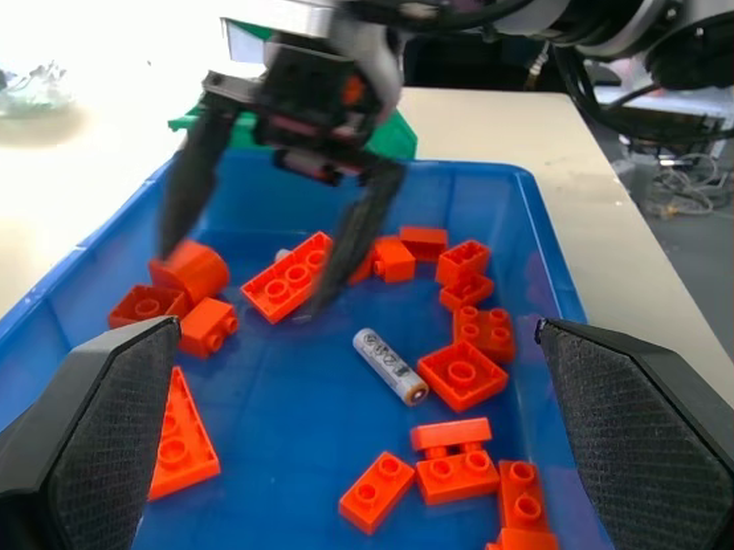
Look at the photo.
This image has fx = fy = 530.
Input: Which vertical direction in the frame gets the silvery-grey battery over to the orange brick at column 380, row 488?
Output: Down.
Input: Looking at the gripper camera image, is the orange brick at column 380, row 488 narrower than 3 cm?
Output: Yes.
Input: What should the robot do to move the blue bin at column 298, row 415 to where the orange brick at column 380, row 488 is? Give the distances along the camera's left/right, up/down and forward/back.
Output: 3.3 cm to the right, 1.9 cm down, 4.0 cm back.
